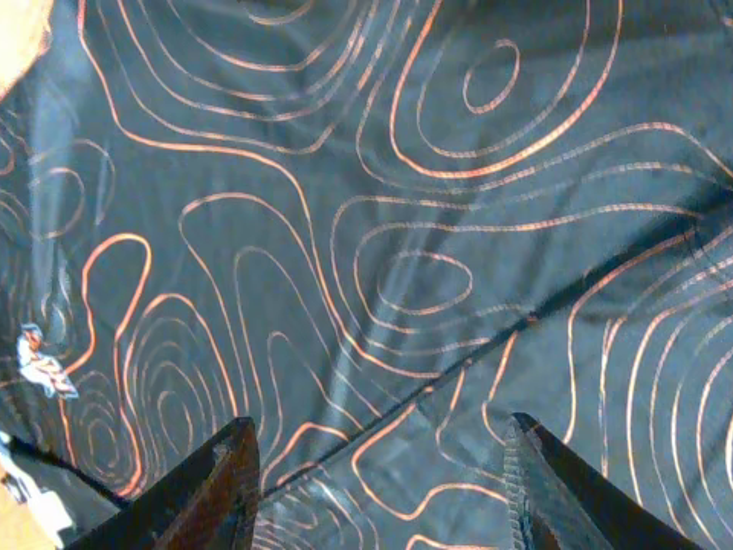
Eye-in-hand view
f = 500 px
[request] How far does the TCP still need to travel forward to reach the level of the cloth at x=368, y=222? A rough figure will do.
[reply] 5 in
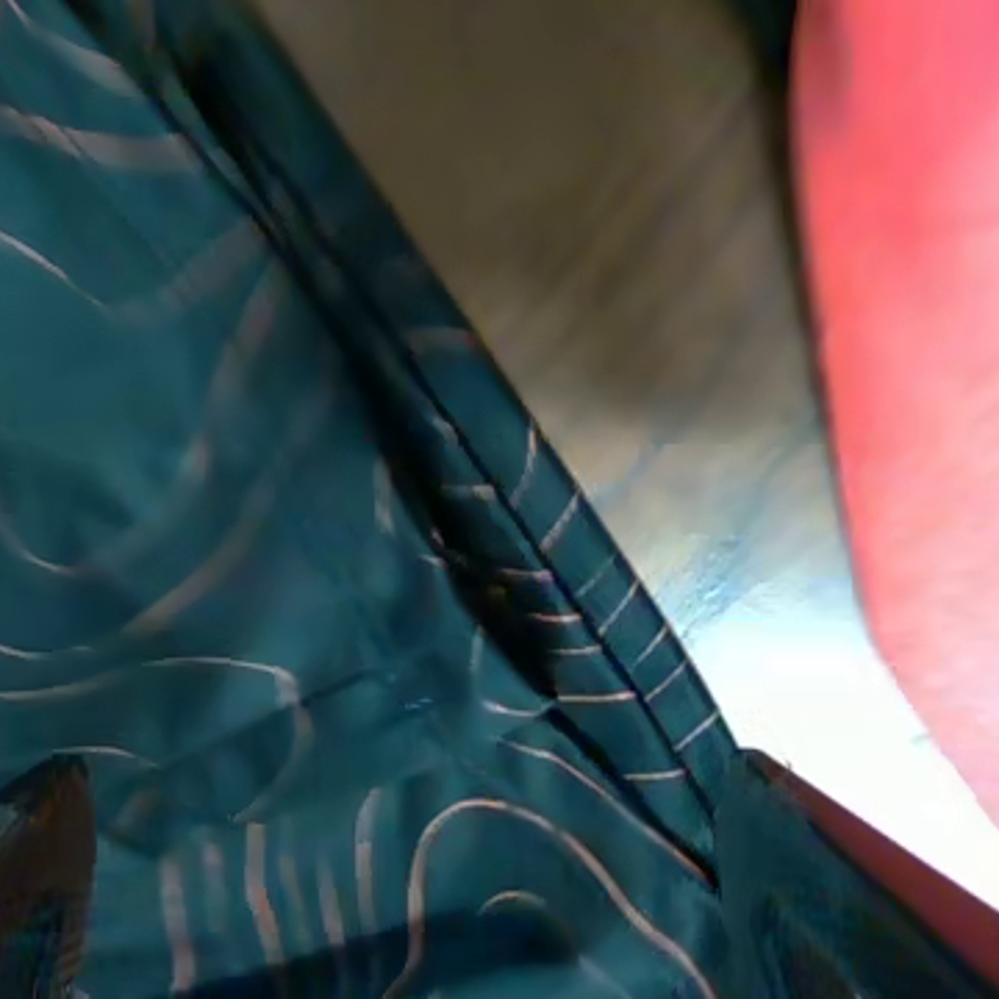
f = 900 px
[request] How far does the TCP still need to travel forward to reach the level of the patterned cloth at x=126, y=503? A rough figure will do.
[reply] 4 in
